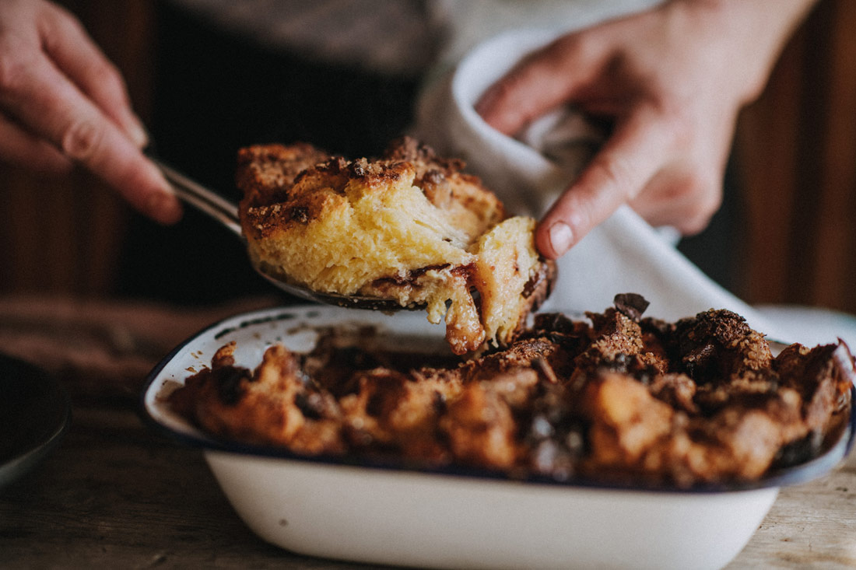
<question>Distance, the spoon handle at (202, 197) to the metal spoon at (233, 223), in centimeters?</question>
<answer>Approximately 2.1 centimeters</answer>
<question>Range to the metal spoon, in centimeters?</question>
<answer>Approximately 41.6 centimeters</answer>
